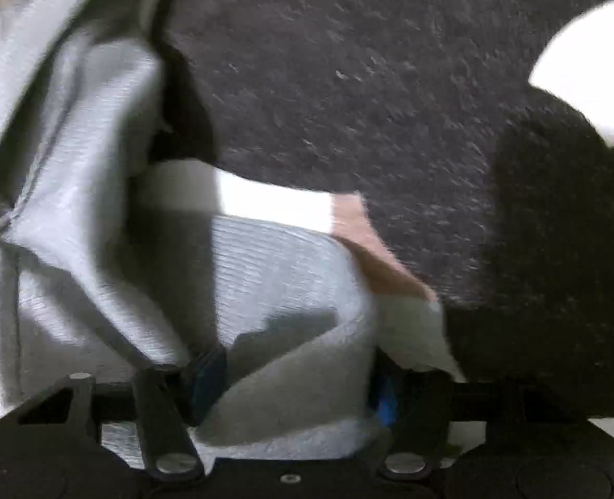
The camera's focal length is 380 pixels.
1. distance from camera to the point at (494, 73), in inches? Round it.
Somewhere near 5 inches.
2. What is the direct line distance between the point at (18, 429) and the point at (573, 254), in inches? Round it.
The distance is about 7 inches.
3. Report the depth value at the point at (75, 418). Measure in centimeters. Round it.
It's 6 centimeters away.
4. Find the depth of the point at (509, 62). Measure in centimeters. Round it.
I'd say 12 centimeters.
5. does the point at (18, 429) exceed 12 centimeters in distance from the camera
No.
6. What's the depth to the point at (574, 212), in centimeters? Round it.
I'd say 12 centimeters.
